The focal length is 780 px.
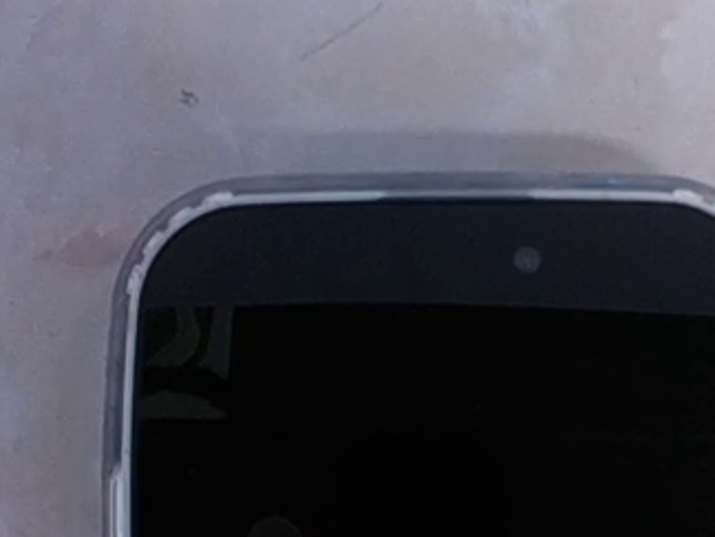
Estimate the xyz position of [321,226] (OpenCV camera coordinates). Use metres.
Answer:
(-0.004, -0.004, 0.083)

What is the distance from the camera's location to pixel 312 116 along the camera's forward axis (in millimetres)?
104

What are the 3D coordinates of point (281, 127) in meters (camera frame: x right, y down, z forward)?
(-0.010, -0.019, 0.104)

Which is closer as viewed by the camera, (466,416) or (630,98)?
(466,416)

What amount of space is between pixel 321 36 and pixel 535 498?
67 mm

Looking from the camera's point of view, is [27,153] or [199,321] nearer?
[199,321]

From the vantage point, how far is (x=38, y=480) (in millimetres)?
105

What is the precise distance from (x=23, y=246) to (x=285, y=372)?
0.054 metres

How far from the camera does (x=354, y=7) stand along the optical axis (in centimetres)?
10.5

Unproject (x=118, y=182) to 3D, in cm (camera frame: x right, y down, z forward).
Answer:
(-3.4, -1.3, 10.8)

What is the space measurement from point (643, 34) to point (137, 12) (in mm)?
73

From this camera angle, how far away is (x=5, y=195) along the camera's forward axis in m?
0.111

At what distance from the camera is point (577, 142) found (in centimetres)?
9.7

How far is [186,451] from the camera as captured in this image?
0.078m

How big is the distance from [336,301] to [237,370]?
12 mm

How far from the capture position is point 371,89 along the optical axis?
0.103 meters

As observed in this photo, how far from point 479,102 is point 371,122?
0.014 metres

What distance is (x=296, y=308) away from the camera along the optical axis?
0.081 meters

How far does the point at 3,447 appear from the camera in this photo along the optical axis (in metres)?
0.106

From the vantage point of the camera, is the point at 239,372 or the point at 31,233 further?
the point at 31,233

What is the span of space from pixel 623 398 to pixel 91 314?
7.2 centimetres
